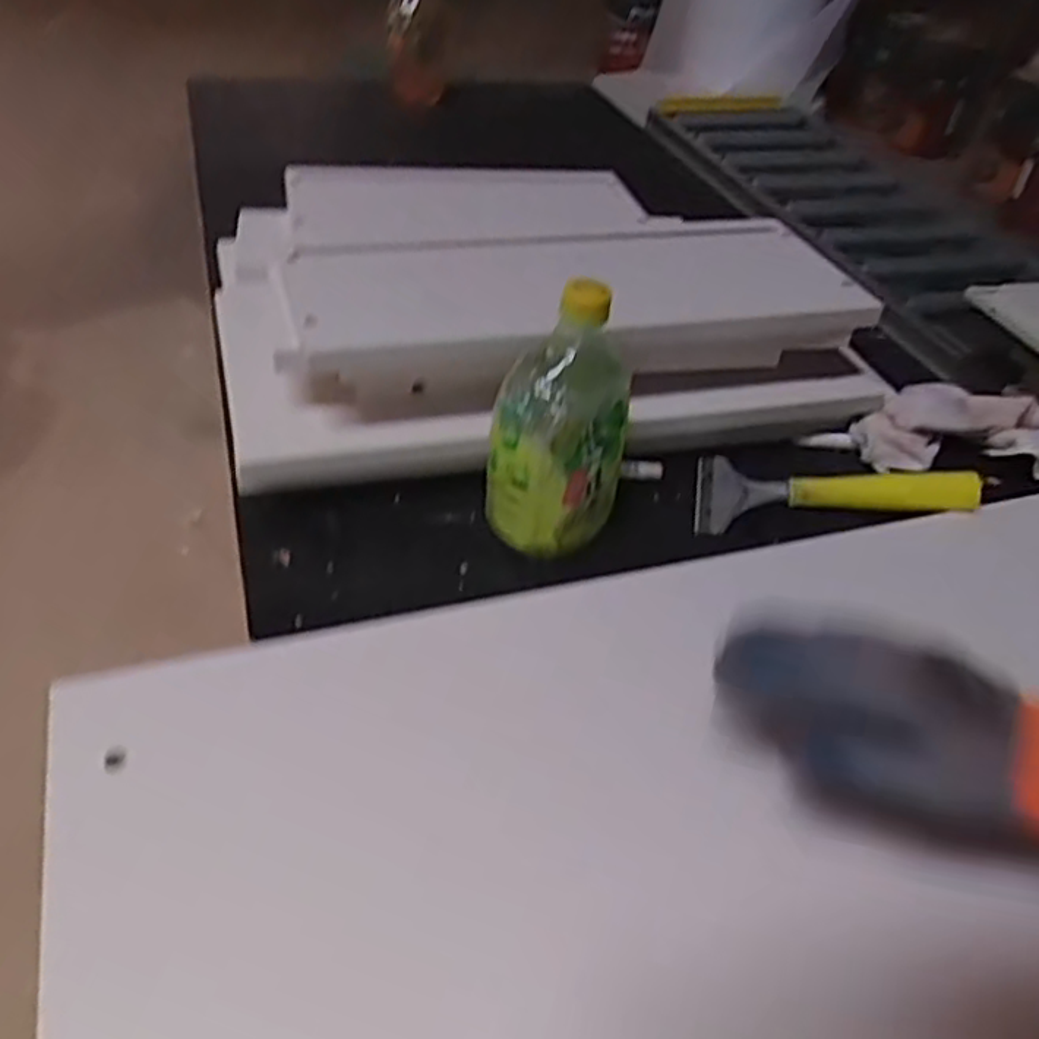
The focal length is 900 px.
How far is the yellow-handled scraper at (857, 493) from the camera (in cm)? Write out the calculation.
Edge pixels: (694, 495), (981, 495)
Actual span ≈ 22.5 cm
Apparent span = 981 - 694 = 287 px
Distance from the camera = focal length · actual span / apparent span = 900 · 22.5 / 287 = 70.6 cm
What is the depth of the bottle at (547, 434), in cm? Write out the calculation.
Edge pixels: (580, 277), (540, 556)
Actual span ≈ 18.4 cm
Apparent span = √((580 - 540)² + (556 - 277)²) = 282 px
Distance from the camera = focal length · actual span / apparent span = 900 · 18.4 / 282 = 58.7 cm
